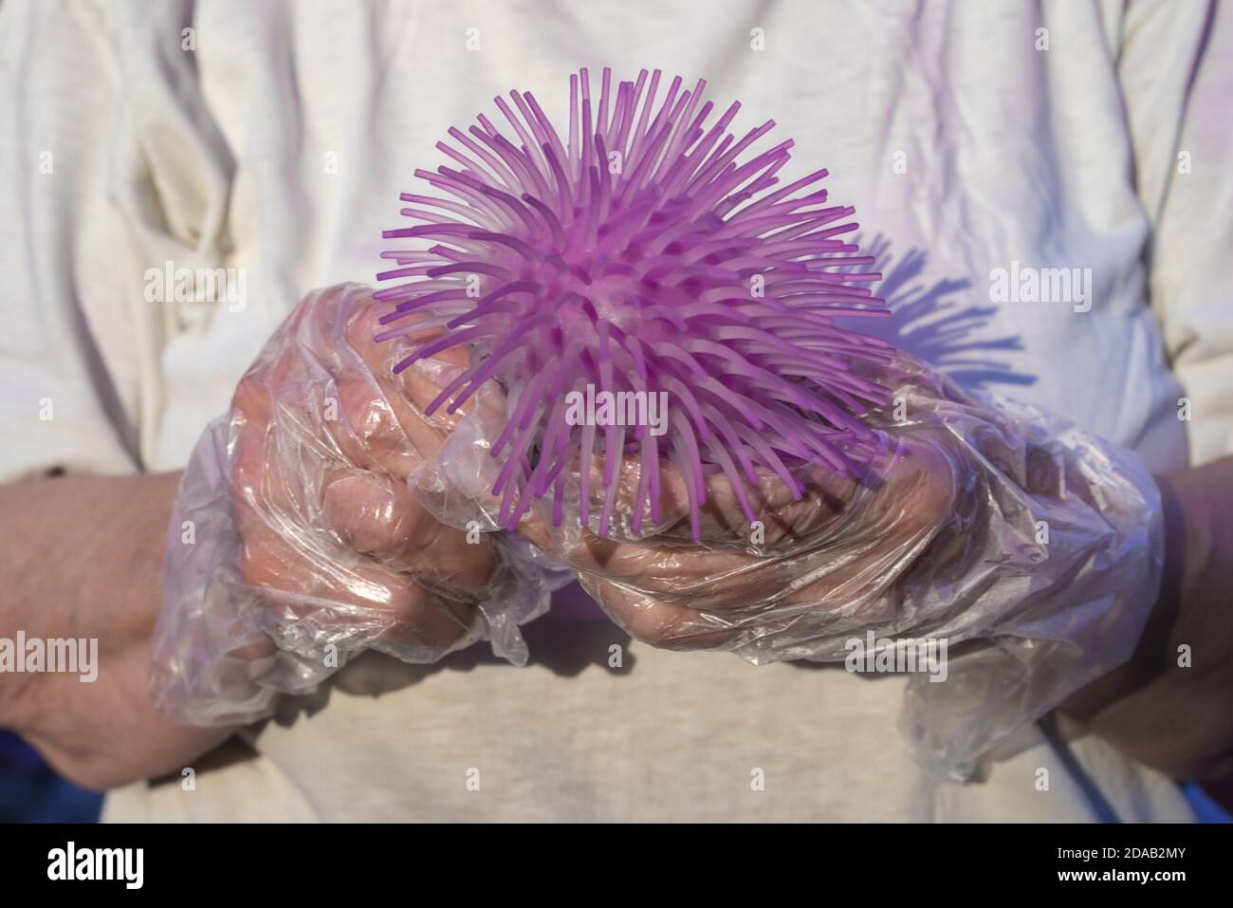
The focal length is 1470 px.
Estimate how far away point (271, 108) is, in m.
0.470
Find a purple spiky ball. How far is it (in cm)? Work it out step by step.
Position in the image: (639, 299)
Edge pixels: (402, 195), (883, 402)
Size in pixels = √((883 − 402)² + (402 − 195)²) = 524 px
Real size ≈ 11.7 cm
Distance from the camera = focal length × real size / size in pixels = 1470 × 11.7 / 524 = 32.8 cm
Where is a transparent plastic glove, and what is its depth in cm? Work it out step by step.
Position in the image: (894, 559)
Edge pixels: (426, 497), (1159, 571)
Size in pixels = √((1159 − 426)² + (571 − 497)²) = 737 px
Real size ≈ 20.0 cm
Distance from the camera = focal length × real size / size in pixels = 1470 × 20.0 / 737 = 39.9 cm
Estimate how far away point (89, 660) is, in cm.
47.6
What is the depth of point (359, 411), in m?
0.383
